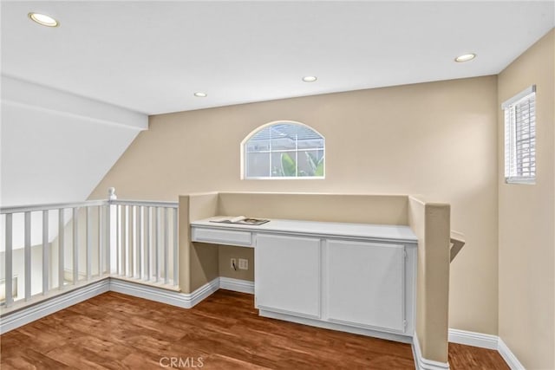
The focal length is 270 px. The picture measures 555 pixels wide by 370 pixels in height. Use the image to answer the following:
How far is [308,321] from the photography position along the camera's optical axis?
2.44 metres

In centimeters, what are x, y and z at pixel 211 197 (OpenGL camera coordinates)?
(-79, -14, -320)

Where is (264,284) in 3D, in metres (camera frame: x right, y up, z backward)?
(-0.13, -0.93, -2.52)

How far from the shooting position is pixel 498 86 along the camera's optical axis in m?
2.48

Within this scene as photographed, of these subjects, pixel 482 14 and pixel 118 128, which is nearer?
pixel 482 14

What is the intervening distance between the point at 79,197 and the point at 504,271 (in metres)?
5.67

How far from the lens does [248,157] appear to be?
11.8 feet

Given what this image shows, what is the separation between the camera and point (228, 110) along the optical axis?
3580 millimetres

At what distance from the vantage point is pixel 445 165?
2648 mm

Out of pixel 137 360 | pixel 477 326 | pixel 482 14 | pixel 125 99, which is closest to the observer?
pixel 482 14

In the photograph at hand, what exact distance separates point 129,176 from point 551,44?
4888 mm

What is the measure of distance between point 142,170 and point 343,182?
3051mm

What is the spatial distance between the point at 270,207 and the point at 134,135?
257 cm

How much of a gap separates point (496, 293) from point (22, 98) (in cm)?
485

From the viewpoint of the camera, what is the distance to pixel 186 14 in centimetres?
159

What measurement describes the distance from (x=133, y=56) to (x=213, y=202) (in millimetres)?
1704

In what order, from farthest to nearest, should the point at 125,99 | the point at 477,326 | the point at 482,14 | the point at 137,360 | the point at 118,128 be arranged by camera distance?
1. the point at 118,128
2. the point at 125,99
3. the point at 477,326
4. the point at 137,360
5. the point at 482,14

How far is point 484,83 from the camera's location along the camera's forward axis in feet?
8.29

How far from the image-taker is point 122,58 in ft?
7.12

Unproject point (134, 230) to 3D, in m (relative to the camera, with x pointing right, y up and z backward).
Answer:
(-2.22, -0.70, -4.21)

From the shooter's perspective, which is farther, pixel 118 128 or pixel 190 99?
pixel 118 128

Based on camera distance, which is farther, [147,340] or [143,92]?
[143,92]

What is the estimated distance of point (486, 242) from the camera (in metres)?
2.52
